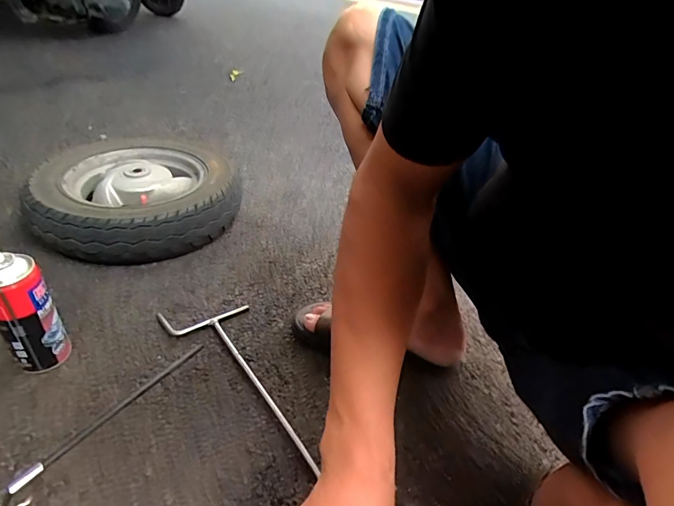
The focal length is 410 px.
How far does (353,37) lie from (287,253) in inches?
17.39

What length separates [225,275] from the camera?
759 mm

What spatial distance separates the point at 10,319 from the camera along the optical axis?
1.631 feet

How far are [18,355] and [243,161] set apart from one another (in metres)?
0.736

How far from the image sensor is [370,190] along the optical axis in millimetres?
350

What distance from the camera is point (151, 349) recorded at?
61.3cm

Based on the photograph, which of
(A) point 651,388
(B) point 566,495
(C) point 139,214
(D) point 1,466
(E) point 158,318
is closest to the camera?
(A) point 651,388

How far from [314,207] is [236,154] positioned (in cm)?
33.8

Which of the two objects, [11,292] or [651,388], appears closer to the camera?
[651,388]

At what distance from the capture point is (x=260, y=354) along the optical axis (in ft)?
2.065

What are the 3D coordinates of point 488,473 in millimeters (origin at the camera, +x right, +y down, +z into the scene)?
(187, 273, 511)

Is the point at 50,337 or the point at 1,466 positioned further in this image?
the point at 50,337

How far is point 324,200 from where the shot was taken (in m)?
1.031

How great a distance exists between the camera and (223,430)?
526 mm

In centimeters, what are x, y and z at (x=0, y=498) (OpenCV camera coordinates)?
(-30.2, 22.1, 37.2)

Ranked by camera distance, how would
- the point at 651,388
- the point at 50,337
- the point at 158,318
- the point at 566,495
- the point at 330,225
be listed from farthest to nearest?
the point at 330,225 > the point at 158,318 > the point at 50,337 > the point at 566,495 > the point at 651,388

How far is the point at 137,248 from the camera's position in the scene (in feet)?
2.375

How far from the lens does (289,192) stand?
1.040m

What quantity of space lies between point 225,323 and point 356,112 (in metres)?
0.383

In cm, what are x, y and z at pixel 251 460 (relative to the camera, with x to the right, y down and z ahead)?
(-10.4, 25.0, 49.9)

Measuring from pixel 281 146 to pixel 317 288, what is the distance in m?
0.681

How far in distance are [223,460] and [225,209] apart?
481 mm

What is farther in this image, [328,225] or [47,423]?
[328,225]
